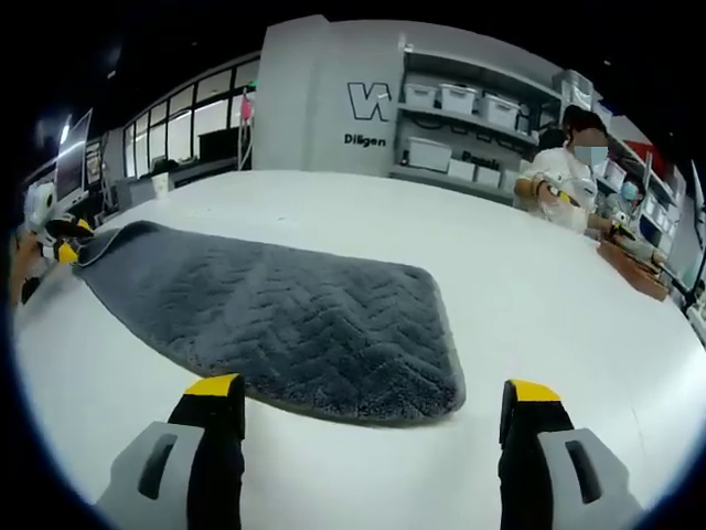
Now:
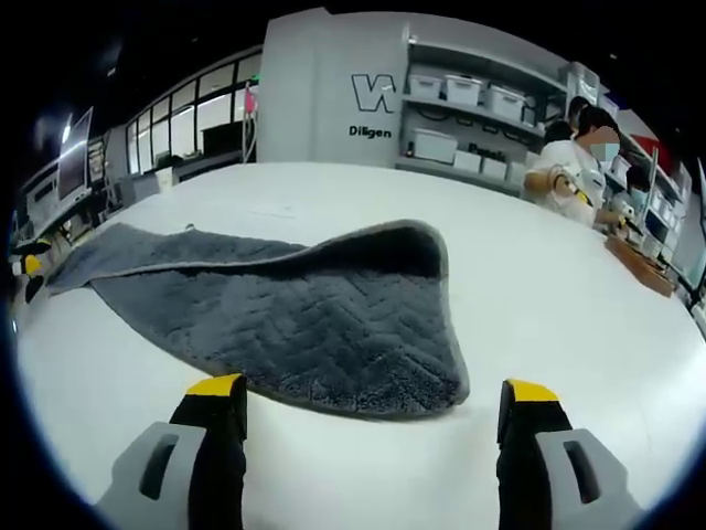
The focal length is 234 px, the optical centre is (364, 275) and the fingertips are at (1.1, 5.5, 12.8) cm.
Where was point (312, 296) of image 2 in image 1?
[314, 306]
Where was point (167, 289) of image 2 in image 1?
[167, 296]
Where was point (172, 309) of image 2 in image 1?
[175, 317]
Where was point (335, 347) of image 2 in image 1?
[338, 356]
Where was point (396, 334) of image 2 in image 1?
[395, 343]
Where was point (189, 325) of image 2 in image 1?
[193, 333]
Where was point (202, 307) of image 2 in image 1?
[206, 316]
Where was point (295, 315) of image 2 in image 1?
[298, 325]
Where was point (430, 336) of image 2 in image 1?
[428, 343]
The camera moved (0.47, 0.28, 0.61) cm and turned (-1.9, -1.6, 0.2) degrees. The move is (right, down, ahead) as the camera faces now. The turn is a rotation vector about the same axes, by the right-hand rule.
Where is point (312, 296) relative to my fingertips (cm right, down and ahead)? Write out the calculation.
In image 1: (314, 306)
Lens distortion: small
Corrected for the turn = (314, 306) rotated by (1.9, 1.6, -0.2) degrees = (321, 298)
Shift in x = 321 - 312 = 9 px, too small to triangulate
Depth by eye ≈ 17.7 cm
Right of the camera = (x - centre x) · depth / focal length = (312 - 364) · 17.7 / 234 = -3.9 cm
Down from the camera = (y - centre y) · depth / focal length = (296 - 275) · 17.7 / 234 = 1.6 cm
From the fingertips = (right, down, depth) - fingertips = (-3.9, 1.6, 17.7) - (1.1, 5.5, 12.8) = (-5.0, -3.9, 4.9) cm
Between the fingers? no
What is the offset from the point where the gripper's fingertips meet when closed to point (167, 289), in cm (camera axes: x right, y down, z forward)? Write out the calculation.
In image 1: (167, 296)
Lens distortion: too large to triangulate
Depth by eye ≈ 16.5 cm
Right of the camera ≈ -19.0 cm
Down from the camera ≈ 1.4 cm
From the fingertips = (right, down, depth) - fingertips = (-19.0, 1.4, 16.5) - (1.1, 5.5, 12.8) = (-20.1, -4.1, 3.7) cm
Between the fingers? no
